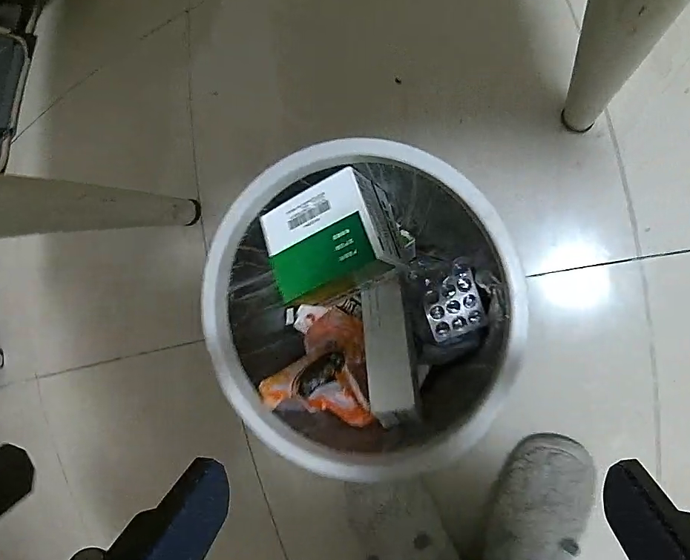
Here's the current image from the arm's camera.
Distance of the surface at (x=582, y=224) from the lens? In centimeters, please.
The surface at (x=582, y=224) sits about 53.3 cm away.
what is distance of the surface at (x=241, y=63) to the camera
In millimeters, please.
It's about 668 mm away.
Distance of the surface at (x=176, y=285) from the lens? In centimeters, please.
Maybe 68.7 cm.
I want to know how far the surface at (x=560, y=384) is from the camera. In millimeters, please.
Looks like 537 mm.
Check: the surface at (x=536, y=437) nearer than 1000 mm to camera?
yes
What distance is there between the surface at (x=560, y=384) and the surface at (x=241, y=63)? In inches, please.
I'd say 26.3 in.
